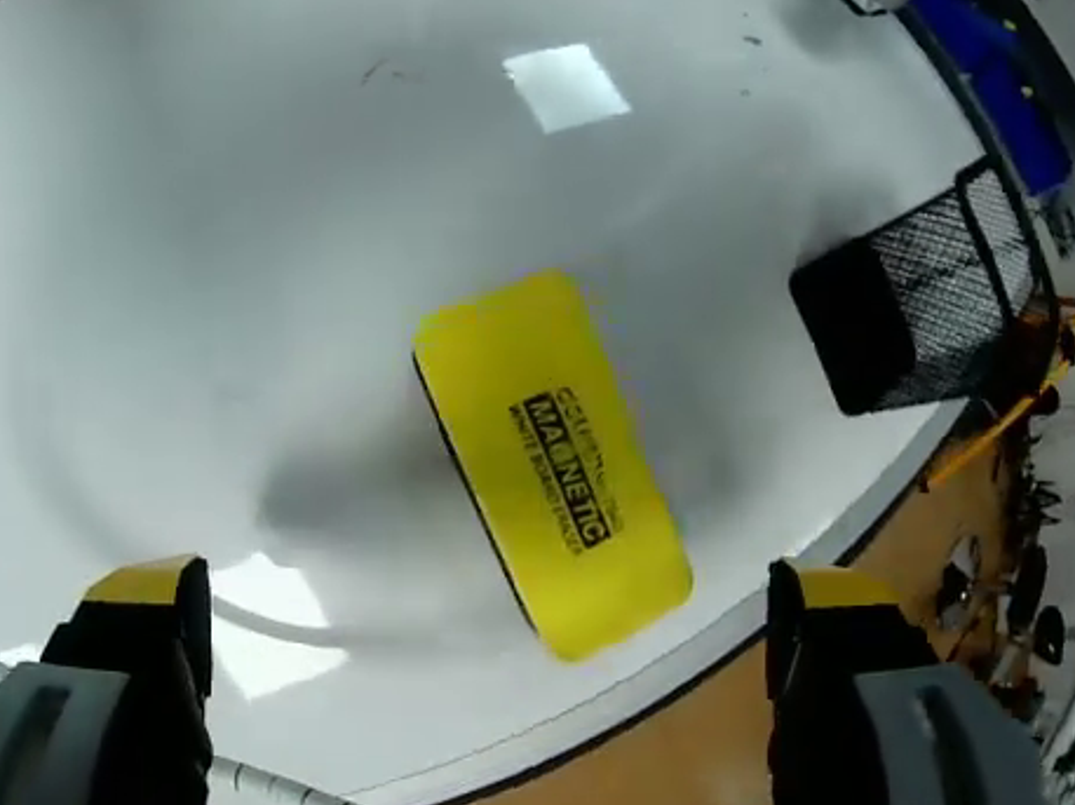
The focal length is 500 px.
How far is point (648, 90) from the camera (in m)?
0.196
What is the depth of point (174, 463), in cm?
14.0
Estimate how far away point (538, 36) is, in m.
0.194
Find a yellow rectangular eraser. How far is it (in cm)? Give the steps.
Pixel: (515, 371)
Endpoints: (475, 499), (632, 431)
Size in the image = sqrt((632 - 475)^2 + (499 - 431)^2) = 171 px
True size: about 4.8 cm
Depth = focal length * true size / size in the image = 500 * 4.8 / 171 = 14.0 cm
